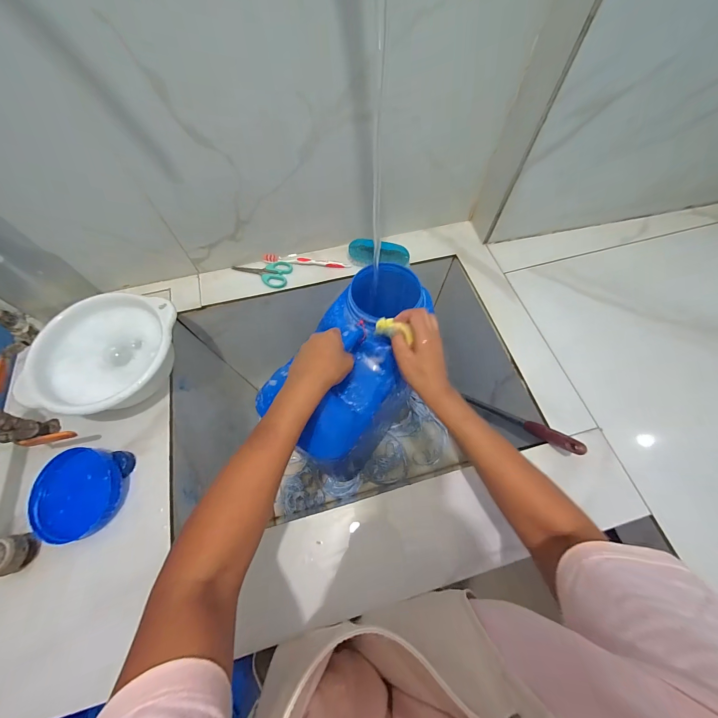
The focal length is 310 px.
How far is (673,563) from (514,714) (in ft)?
0.57

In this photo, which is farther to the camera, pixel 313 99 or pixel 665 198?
pixel 665 198

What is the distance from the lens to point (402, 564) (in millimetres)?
428

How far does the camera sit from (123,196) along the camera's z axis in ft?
1.56

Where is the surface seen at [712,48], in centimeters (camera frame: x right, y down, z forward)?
(73.8, -64.8, 64.8)

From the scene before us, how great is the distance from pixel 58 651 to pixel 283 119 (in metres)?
0.79

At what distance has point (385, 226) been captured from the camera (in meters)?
0.65

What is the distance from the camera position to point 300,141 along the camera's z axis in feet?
1.54

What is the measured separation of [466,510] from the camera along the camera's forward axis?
0.45 meters

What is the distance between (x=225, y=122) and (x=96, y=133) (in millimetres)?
161

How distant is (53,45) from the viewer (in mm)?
333

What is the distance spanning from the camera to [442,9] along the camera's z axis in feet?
1.30

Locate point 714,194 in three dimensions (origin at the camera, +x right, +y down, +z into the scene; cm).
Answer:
(77.2, -35.7, 67.3)

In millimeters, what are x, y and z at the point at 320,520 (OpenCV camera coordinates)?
(-54, 230, 440)

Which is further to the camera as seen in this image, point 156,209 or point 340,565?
point 156,209

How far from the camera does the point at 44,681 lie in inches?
15.71

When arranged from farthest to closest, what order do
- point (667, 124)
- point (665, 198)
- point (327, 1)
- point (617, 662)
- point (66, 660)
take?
point (665, 198) → point (667, 124) → point (66, 660) → point (327, 1) → point (617, 662)

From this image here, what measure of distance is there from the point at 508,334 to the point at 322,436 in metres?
0.38

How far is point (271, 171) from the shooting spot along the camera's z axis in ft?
1.62

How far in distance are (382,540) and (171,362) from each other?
1.475ft

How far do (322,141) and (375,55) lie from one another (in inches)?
4.82

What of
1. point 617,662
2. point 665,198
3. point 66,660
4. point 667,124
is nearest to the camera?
point 617,662

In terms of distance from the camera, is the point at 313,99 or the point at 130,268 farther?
the point at 130,268
